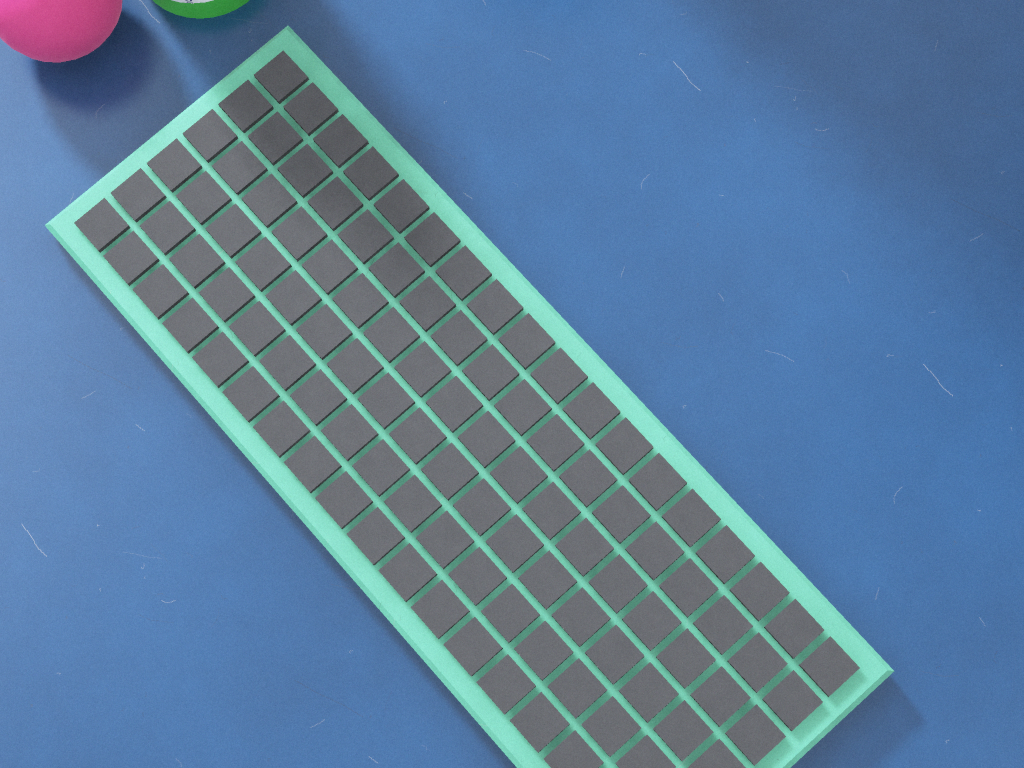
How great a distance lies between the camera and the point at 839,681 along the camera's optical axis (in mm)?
709

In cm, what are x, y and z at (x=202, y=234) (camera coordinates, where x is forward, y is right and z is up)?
(76.6, -12.5, 6.0)

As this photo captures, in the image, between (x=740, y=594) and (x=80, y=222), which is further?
(x=80, y=222)

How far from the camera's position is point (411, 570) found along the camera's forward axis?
2.383 feet

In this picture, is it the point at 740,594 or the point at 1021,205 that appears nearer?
the point at 740,594

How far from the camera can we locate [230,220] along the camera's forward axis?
2.506 ft

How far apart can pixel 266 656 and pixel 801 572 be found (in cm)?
20.9

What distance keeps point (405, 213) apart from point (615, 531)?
15.4 cm

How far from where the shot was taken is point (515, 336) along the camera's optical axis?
74.7 centimetres

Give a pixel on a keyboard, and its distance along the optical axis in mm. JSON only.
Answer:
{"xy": [458, 439], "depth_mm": 741}

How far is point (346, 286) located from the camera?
2.477 ft

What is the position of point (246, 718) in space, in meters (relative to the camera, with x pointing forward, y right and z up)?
(0.732, -0.103, -0.129)

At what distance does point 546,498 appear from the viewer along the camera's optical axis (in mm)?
731

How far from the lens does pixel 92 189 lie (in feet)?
2.536

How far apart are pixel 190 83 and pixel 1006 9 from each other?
13.49 inches

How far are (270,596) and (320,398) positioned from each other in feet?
0.263

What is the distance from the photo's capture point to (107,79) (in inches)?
31.48
